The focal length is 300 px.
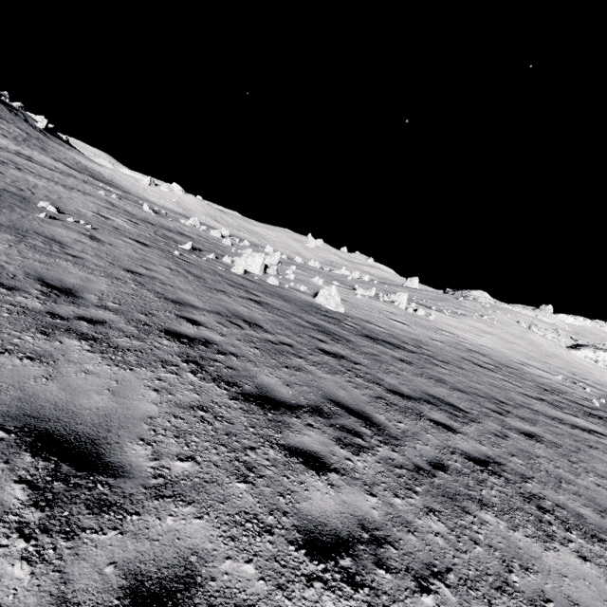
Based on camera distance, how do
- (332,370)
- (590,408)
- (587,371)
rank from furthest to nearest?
(587,371) → (590,408) → (332,370)

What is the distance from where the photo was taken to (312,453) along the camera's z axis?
12.2 feet

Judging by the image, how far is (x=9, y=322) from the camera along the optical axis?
3857mm

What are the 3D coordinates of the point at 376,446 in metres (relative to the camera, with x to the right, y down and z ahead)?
(1.07, 2.11, 4.48)

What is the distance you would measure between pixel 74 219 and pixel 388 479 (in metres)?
14.1

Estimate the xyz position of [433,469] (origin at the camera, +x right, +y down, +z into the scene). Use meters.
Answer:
(1.93, 2.46, 4.48)

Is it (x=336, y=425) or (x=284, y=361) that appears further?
(x=284, y=361)

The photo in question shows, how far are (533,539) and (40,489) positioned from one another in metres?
5.27

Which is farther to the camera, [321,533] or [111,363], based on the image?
[111,363]

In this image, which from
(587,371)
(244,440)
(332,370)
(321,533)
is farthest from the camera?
(587,371)

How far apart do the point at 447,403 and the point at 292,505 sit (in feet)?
21.8

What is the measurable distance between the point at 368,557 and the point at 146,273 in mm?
8656

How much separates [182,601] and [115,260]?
908cm

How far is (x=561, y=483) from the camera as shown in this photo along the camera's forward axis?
19.4 ft

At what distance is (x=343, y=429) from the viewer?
4.60m

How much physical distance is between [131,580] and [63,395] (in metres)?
1.98

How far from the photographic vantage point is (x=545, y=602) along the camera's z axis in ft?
9.51

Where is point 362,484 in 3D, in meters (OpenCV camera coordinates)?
(0.69, 2.10, 3.53)

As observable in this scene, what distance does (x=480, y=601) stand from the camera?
262cm

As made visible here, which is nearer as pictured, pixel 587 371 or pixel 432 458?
pixel 432 458

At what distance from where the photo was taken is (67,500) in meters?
2.11

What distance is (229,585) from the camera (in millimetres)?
1991

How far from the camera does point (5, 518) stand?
6.12ft
